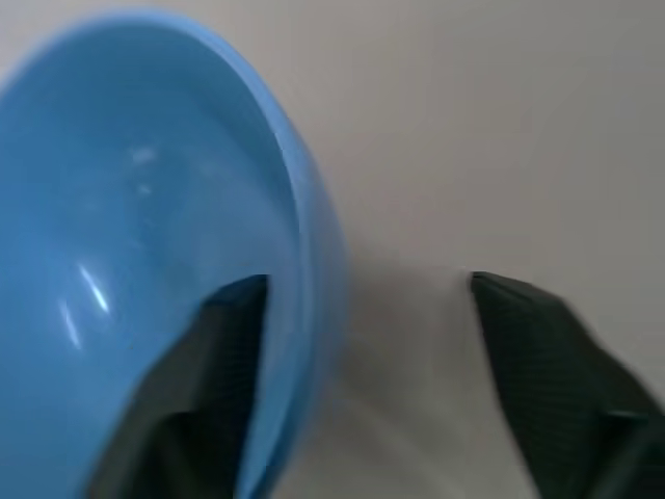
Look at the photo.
Prompt: If I'm looking through this camera, how far away is pixel (112, 358)?
Response: 15.3 cm

Prompt: What's farther from the viewpoint: pixel (54, 88) or pixel (165, 253)?
Response: Pixel (165, 253)

Prompt: Tell me how far into the scene pixel (154, 215) sits, measured from the camera.
Response: 15.2 cm

Prompt: I'd like the distance from the camera to pixel (44, 56).
Response: 11.5 cm

Prompt: the depth at pixel (627, 384)?
Response: 6.5 cm

Prompt: the depth at pixel (104, 293)?
Response: 15.7 cm

Prompt: I'm wondering how far pixel (44, 56) is from pixel (165, 253).
Response: 7.0 cm

Prompt: Estimate how far pixel (627, 384) lies from pixel (104, 293) in the physical scene.
Response: 16.4 cm

